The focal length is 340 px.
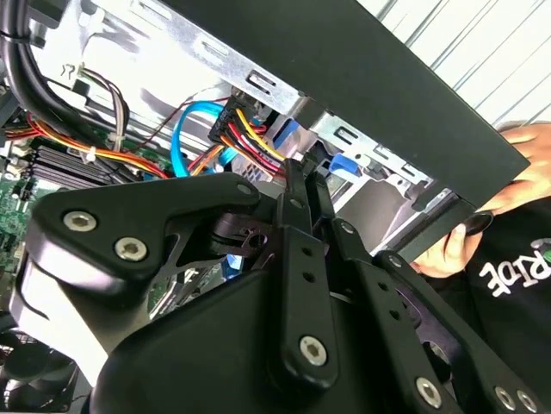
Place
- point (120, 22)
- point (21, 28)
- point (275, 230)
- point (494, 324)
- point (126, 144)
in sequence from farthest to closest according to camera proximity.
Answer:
point (494, 324) > point (126, 144) > point (120, 22) > point (21, 28) > point (275, 230)

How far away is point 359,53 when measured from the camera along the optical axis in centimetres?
12.8

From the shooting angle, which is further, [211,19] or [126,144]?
[126,144]

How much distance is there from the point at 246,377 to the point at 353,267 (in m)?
0.052

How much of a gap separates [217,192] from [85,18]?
0.170 meters

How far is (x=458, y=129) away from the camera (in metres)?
0.159

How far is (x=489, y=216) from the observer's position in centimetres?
41.5

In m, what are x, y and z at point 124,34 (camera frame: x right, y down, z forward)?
(-0.116, -0.131, 0.260)

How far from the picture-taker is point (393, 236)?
21.3 cm

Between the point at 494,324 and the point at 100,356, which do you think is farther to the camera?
the point at 494,324

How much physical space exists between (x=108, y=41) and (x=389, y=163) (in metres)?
0.232

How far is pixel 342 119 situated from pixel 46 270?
4.77 inches

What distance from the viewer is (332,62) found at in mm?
128

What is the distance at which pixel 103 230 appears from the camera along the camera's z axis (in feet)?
0.233

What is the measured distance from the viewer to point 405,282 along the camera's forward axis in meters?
0.112

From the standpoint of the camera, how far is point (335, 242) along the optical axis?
12.1cm

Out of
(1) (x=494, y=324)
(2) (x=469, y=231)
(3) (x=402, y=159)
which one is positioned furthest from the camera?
(1) (x=494, y=324)

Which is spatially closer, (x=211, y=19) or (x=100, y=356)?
(x=100, y=356)

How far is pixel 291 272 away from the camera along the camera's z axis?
0.082 m

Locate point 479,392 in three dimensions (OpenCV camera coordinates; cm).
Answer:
(4.8, 4.4, 7.9)

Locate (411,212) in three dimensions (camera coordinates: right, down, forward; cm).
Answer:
(8.4, 0.5, 20.7)

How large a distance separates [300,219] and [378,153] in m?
0.069

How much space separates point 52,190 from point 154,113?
12.5cm
